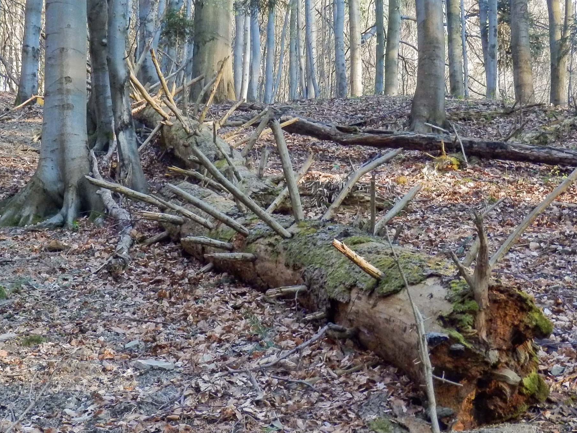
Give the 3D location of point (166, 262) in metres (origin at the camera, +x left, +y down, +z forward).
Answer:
(1.39, 0.52, 6.60)

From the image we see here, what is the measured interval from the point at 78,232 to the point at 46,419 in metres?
4.32

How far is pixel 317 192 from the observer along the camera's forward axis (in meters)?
7.33

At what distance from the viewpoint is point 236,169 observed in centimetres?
728

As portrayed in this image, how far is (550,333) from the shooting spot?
3.39 m

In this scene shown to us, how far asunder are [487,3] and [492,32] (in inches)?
166

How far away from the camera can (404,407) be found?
130 inches

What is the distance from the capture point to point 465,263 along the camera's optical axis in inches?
144

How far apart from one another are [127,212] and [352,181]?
11.5 feet

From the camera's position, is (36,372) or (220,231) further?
(220,231)

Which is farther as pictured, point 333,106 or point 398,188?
point 333,106

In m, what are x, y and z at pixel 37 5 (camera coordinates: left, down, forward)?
(6.14, -5.17, 14.30)

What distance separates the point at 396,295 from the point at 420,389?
0.60 metres

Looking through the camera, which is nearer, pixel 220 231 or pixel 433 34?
pixel 220 231

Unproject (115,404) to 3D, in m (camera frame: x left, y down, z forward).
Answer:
(1.08, 1.17, 3.62)

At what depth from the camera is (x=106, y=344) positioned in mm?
4564

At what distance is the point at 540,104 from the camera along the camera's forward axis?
12.6 m

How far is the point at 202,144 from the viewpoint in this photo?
880 centimetres

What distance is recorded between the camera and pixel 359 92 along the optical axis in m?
21.0

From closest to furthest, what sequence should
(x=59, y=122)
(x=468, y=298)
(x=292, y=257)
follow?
1. (x=468, y=298)
2. (x=292, y=257)
3. (x=59, y=122)

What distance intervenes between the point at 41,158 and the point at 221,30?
24.3ft

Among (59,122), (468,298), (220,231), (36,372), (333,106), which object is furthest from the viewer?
(333,106)

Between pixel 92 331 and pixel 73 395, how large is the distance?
1.13 metres
